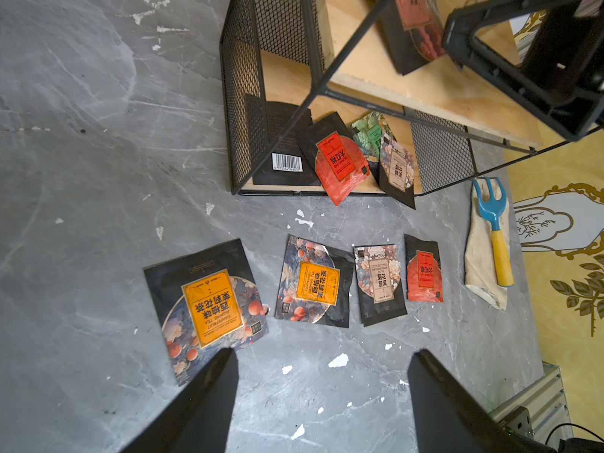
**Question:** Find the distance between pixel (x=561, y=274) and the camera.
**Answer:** 22.0 inches.

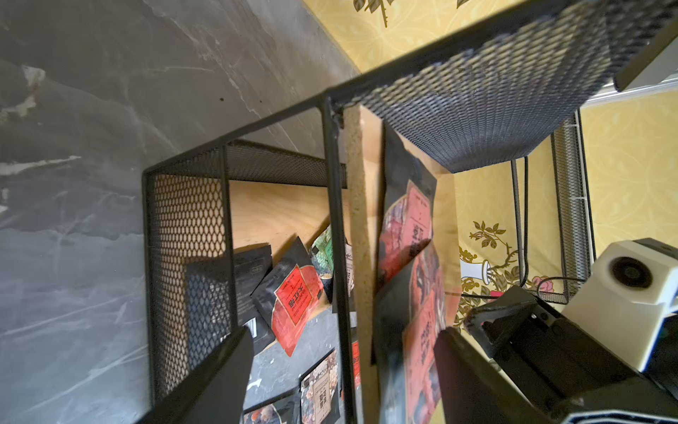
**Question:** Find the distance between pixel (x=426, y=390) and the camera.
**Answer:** 4.5 inches.

